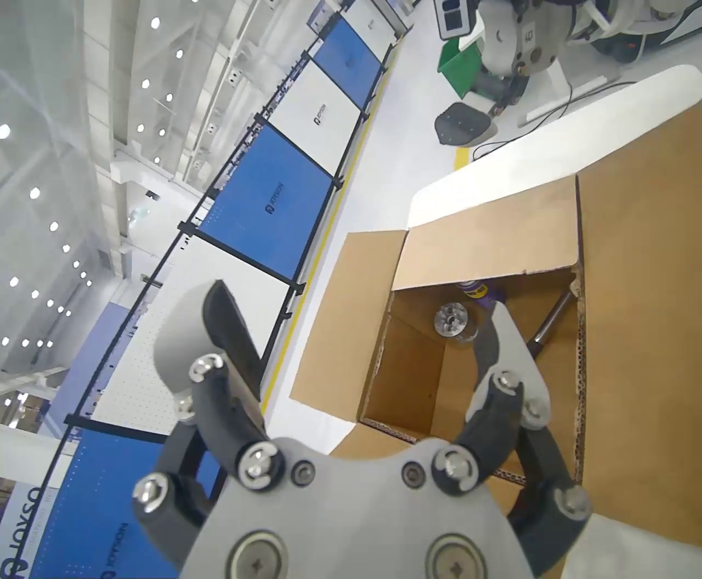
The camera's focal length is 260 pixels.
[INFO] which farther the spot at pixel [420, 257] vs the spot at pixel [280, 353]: The spot at pixel [280, 353]
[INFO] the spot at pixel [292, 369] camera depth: 207 centimetres
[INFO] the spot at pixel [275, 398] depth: 206 centimetres
